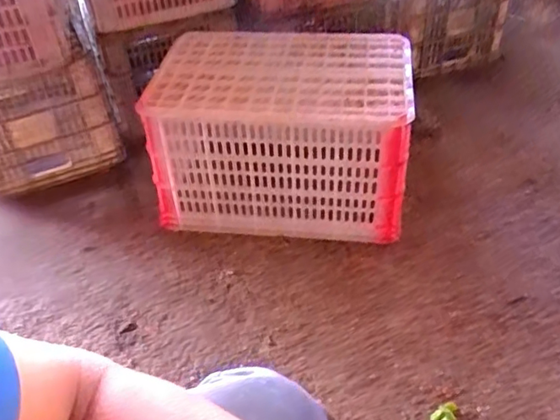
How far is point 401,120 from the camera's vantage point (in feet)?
3.28

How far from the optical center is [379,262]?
1.12 metres

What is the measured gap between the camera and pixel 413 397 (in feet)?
2.96

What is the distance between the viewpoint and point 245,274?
111.5 centimetres

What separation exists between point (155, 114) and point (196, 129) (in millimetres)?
79

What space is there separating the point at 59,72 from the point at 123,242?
0.39 meters

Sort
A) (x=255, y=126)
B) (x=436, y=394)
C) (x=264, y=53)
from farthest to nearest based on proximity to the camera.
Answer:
(x=264, y=53)
(x=255, y=126)
(x=436, y=394)

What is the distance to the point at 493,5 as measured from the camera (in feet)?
5.16

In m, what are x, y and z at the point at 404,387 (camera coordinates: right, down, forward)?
(0.198, 0.283, 0.915)

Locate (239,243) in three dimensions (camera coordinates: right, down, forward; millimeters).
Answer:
(-84, 68, 1180)

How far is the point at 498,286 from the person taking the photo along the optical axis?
106.9 centimetres

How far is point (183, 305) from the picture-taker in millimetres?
1058

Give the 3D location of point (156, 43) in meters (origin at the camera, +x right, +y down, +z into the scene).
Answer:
(-0.300, -0.404, 1.394)

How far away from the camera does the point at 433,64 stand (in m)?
1.62

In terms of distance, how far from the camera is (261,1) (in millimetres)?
1371

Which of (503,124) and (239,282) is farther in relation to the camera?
(503,124)

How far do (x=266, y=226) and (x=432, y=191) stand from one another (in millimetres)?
403

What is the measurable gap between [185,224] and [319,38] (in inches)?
19.01

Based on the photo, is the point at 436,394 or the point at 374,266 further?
the point at 374,266

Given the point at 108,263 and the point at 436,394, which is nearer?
the point at 436,394

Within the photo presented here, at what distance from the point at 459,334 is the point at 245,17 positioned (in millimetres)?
889

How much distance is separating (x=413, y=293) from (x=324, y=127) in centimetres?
34.9

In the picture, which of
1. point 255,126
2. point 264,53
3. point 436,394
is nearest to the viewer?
point 436,394
